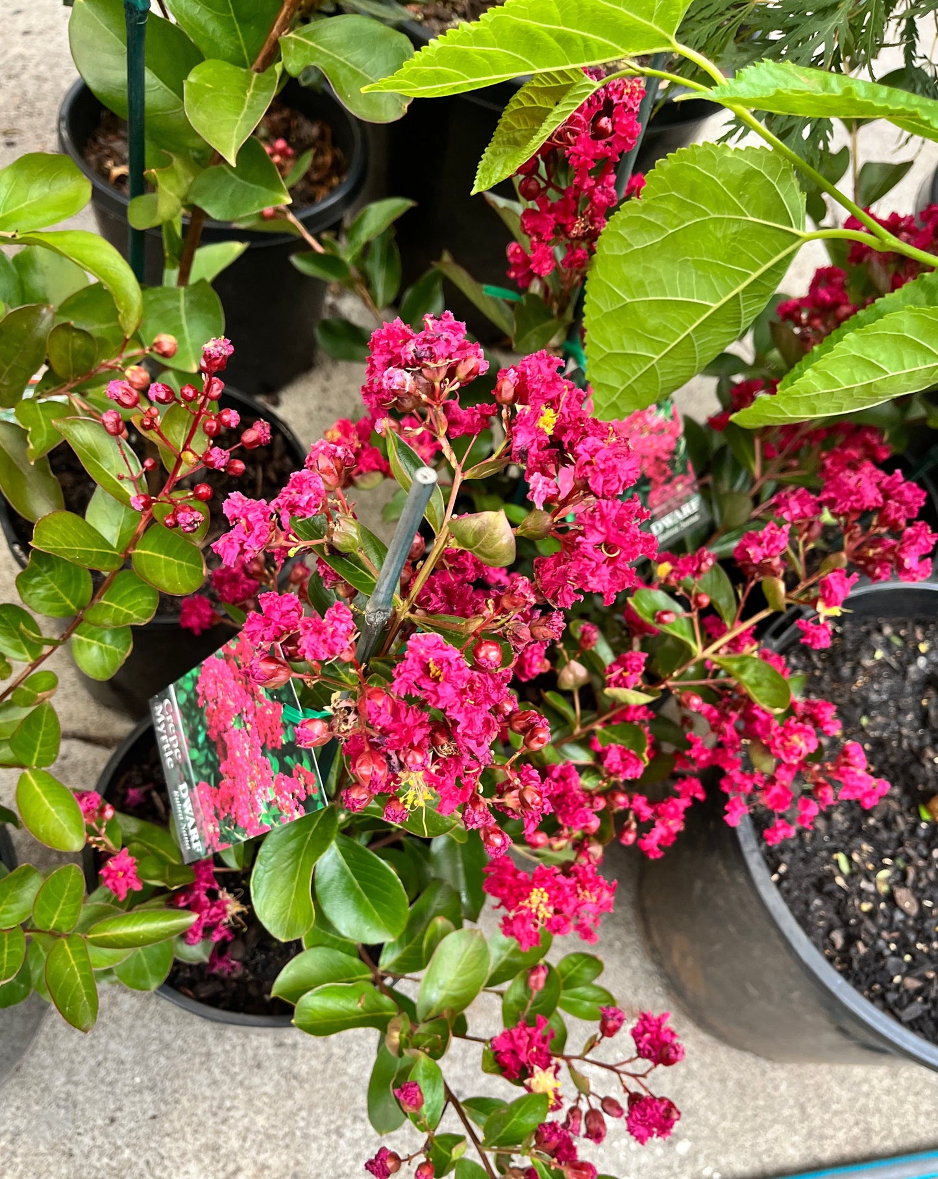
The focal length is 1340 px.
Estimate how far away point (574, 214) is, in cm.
62.9
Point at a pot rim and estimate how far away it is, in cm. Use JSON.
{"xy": [165, 986], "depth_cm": 71.9}
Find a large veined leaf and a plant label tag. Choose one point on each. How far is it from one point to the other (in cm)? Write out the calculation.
Large veined leaf: pixel (687, 269), depth ≈ 52.7 cm
Plant label tag: pixel (232, 754), depth ≈ 59.5 cm
Gap across the image ≈ 27.5 cm
Depth gap = 59.5 - 52.7 = 6.8 cm
Straight-line distance = √(gap across the image² + depth gap²) = √(27.5² + 6.8²) = 28.3 cm
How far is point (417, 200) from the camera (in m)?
1.08
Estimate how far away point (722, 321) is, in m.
0.54
